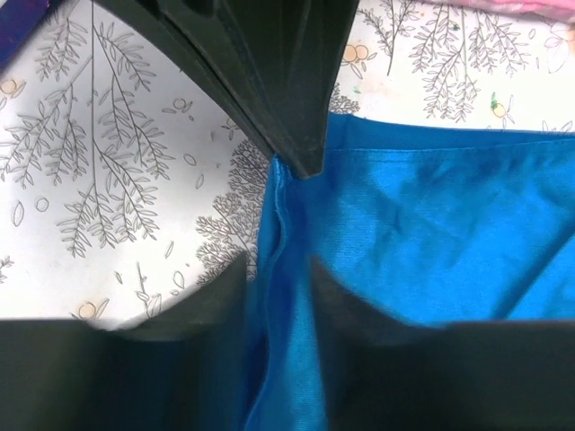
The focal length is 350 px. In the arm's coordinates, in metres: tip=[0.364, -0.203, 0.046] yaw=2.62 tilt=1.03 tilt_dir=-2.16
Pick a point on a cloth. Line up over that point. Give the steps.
Cloth: pixel (444, 224)
Spot straight below the gripper: (273, 262)
Offset right in the picture ≈ 0.090 m
Offset up in the picture ≈ 0.020 m
Picture right, in the arm's axes = (cos(yaw), sin(yaw)) = (cos(2.62), sin(2.62)) = (-0.867, 0.498)
Picture up, in the arm's axes = (-sin(yaw), cos(yaw)) = (-0.498, -0.867)
Move = offset right · picture right + offset up · picture up = 0.090 · (-0.867, 0.498) + 0.020 · (-0.498, -0.867) = (-0.088, 0.027) m
Goal = tip + move = (0.364, -0.203) + (-0.088, 0.027) = (0.276, -0.176) m
Distance to move = √((-0.088)² + 0.027²) = 0.092 m
Lined up already (within 0.02 m)? 0.092 ≥ 0.02, so no
